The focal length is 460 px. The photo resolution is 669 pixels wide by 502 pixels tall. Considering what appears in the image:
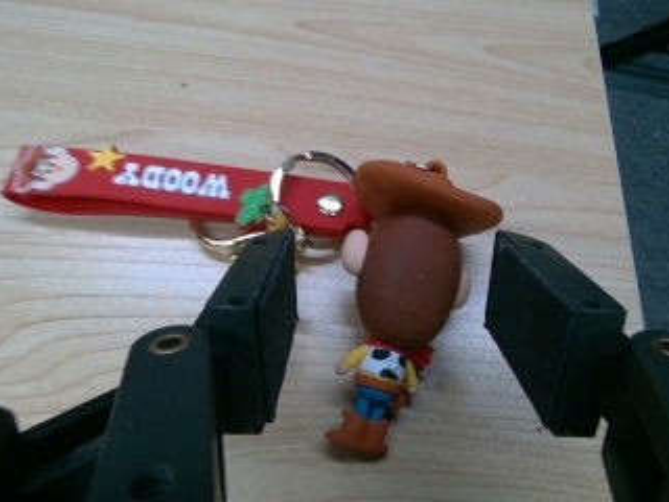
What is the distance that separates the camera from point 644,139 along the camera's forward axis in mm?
961

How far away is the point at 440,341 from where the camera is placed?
12.6 cm

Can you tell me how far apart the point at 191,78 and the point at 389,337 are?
123mm

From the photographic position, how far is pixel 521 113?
0.162m

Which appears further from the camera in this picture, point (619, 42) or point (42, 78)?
point (619, 42)

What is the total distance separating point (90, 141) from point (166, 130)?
0.025 m

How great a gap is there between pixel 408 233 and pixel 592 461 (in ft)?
0.249

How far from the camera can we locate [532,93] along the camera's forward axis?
0.166 m

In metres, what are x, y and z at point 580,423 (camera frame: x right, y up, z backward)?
(0.042, -0.029, -0.075)

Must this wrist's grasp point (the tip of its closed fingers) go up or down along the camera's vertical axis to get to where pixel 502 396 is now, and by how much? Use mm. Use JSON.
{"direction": "down", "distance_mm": 33}

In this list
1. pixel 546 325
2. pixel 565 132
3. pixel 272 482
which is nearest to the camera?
pixel 546 325

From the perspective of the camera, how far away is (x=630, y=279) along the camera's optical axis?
5.27 inches

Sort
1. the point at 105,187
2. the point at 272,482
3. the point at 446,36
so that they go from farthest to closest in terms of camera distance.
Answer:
the point at 446,36 → the point at 105,187 → the point at 272,482

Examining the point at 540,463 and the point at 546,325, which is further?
the point at 540,463

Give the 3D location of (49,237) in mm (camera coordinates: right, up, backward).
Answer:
(-86, 4, -142)

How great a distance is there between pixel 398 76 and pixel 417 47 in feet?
0.059

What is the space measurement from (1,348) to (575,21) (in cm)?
23.3

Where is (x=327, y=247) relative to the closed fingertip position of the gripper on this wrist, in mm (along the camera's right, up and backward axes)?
(-16, 7, -27)

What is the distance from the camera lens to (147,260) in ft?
0.453

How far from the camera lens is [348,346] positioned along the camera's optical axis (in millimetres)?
126

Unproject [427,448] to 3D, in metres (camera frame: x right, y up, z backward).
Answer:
(0.024, -0.051, -0.115)

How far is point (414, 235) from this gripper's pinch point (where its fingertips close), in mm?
12

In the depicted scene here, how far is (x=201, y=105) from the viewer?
0.538 feet

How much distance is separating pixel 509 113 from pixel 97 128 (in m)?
0.145

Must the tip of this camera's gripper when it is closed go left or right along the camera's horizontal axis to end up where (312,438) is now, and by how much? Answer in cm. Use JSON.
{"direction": "left", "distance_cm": 2.0}

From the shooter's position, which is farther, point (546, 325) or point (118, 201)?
point (118, 201)

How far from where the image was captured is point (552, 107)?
0.536 feet
